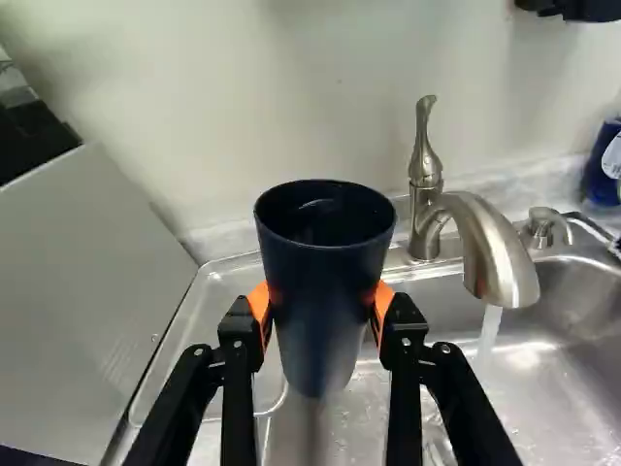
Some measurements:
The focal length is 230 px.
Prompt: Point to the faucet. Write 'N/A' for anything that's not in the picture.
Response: (x=485, y=243)

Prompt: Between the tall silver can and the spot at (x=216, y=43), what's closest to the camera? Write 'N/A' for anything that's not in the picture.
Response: N/A

